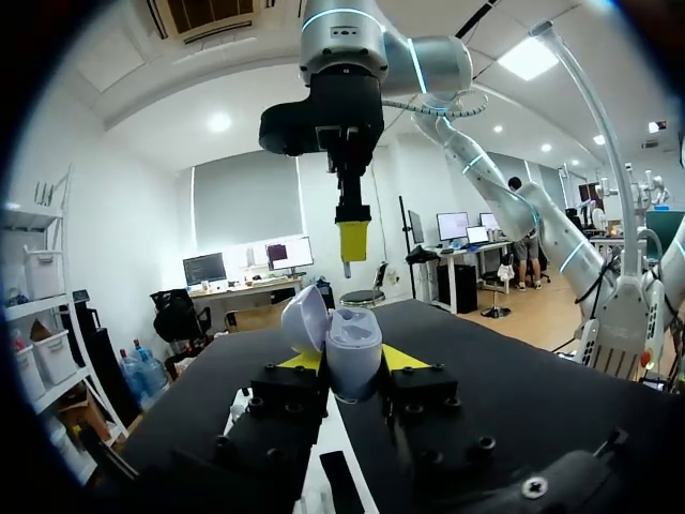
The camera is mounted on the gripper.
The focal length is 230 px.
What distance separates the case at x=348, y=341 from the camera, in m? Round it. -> 0.1
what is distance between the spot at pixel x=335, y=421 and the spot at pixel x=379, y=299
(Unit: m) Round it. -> 1.5
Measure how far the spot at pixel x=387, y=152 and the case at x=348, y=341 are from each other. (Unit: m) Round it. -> 3.4
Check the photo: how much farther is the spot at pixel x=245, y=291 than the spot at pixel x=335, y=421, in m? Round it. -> 1.8
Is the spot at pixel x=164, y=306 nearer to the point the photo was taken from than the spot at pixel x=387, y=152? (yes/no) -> Yes
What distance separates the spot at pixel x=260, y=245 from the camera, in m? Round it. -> 2.7
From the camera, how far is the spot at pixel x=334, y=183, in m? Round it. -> 2.9
